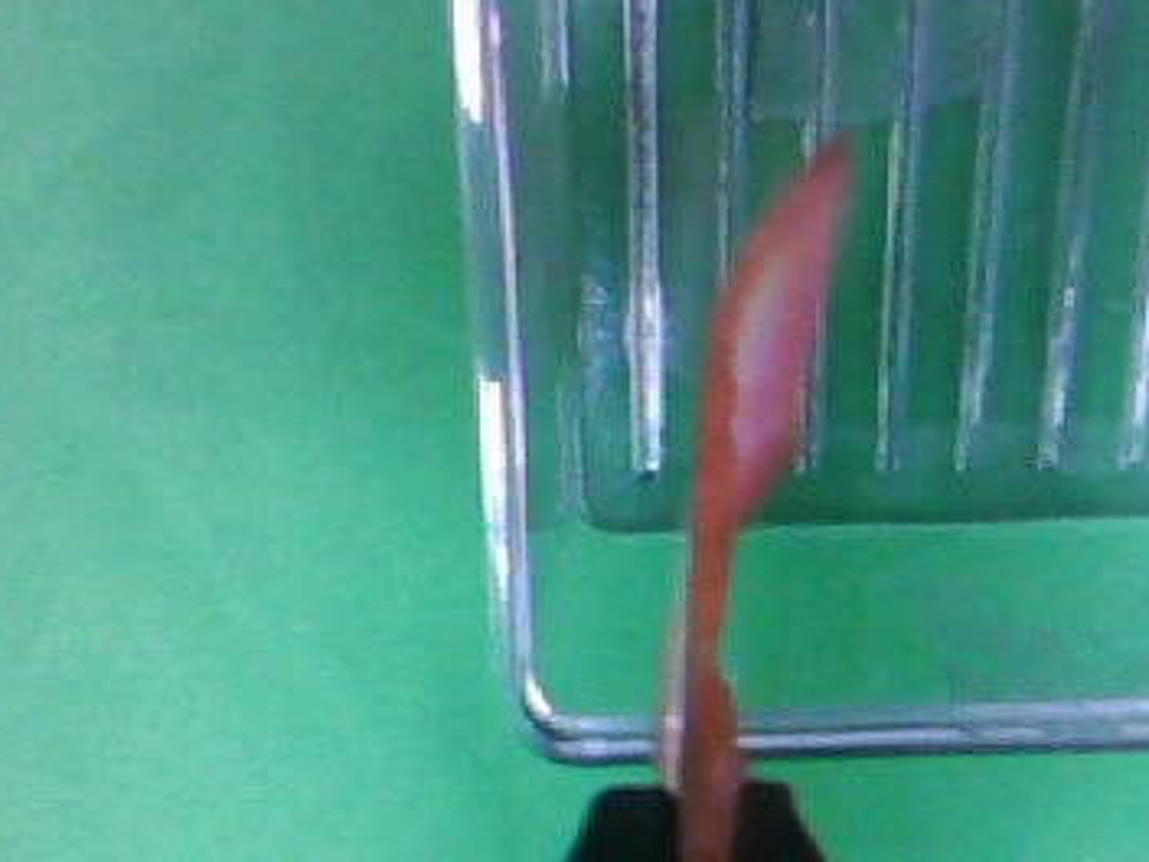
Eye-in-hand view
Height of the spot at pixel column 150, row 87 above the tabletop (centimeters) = 0.0
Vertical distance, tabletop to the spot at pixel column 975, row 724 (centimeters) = 4.7
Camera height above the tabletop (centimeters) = 20.0
